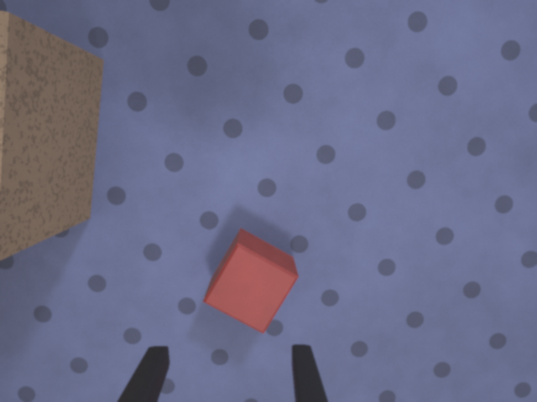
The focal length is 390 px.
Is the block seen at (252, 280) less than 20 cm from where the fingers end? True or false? True
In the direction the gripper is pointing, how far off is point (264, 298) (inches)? Approximately 3.9 in
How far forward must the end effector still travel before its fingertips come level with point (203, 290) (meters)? Approximately 0.136 m
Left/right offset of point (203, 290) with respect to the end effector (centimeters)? Left 3.1 cm
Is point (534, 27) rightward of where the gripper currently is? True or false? True
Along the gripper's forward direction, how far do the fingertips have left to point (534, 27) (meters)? Approximately 0.160 m
